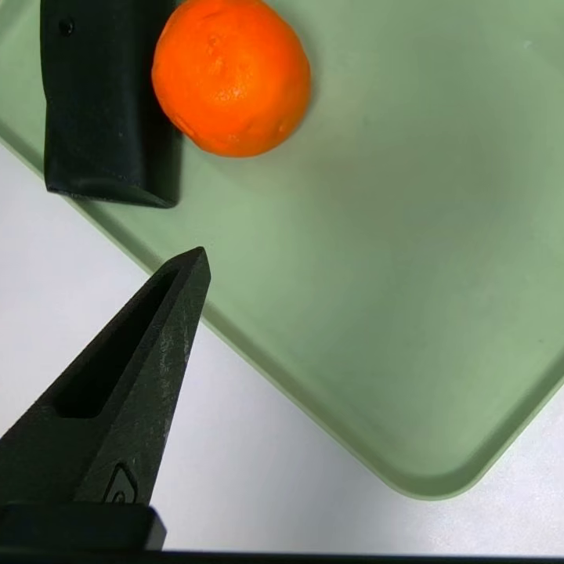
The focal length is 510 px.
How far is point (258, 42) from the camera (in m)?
0.22
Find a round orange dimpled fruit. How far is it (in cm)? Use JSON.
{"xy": [229, 69], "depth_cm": 21.6}
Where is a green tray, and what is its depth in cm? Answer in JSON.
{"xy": [522, 135], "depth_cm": 27.1}
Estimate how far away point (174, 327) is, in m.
0.10
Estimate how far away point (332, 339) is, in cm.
28.1
